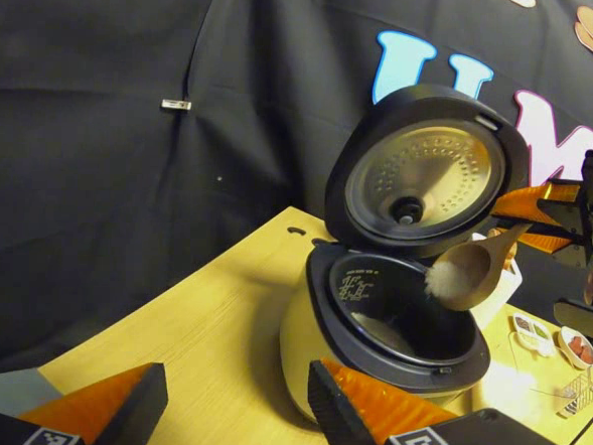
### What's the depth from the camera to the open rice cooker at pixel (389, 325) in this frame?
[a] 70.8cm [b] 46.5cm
b

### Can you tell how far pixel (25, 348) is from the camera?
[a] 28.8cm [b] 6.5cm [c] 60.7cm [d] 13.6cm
c

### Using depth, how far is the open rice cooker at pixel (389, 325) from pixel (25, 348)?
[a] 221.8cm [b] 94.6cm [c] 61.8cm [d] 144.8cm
b

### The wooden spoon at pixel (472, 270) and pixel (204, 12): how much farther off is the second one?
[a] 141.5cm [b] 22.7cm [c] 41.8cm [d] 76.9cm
c

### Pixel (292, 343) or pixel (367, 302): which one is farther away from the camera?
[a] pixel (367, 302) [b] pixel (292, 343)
a

